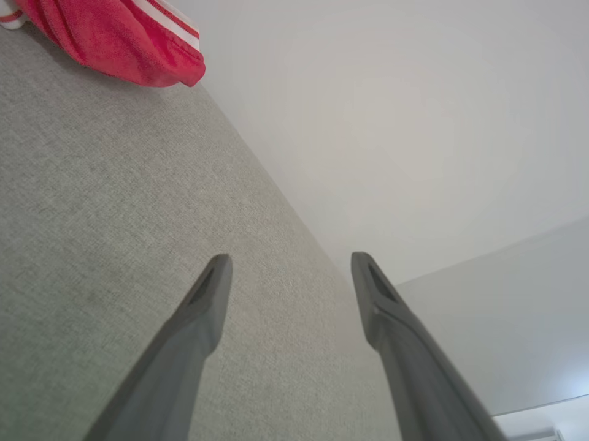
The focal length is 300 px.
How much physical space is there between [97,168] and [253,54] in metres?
0.402

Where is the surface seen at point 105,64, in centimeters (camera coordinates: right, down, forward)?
(-12.2, -10.1, 19.0)

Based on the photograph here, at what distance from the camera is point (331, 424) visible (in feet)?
0.911

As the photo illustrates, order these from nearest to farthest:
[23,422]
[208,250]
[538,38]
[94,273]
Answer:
[23,422], [94,273], [208,250], [538,38]

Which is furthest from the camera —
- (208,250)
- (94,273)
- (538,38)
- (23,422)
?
(538,38)

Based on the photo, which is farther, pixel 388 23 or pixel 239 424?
pixel 388 23

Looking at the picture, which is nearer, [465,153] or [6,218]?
[6,218]

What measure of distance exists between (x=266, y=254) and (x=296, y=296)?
56mm

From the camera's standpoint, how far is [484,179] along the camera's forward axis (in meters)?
0.600

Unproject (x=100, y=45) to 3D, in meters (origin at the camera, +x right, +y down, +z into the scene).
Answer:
(-0.120, -0.108, 0.180)

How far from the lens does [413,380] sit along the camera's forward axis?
6.4cm

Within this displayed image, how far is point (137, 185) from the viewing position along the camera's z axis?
20.5 centimetres

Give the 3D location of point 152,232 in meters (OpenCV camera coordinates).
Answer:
(-0.093, 0.008, 0.199)

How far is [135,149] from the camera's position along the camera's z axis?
0.218m

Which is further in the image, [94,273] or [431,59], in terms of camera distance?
[431,59]

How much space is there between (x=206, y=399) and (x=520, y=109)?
0.630m

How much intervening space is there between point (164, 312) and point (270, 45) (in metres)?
0.461

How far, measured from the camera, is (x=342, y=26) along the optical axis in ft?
1.514

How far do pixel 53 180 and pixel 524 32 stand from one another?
2.023ft

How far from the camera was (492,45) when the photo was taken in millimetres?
456

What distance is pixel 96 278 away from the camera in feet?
0.524

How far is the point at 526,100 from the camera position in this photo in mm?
499

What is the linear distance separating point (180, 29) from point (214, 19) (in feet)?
1.084
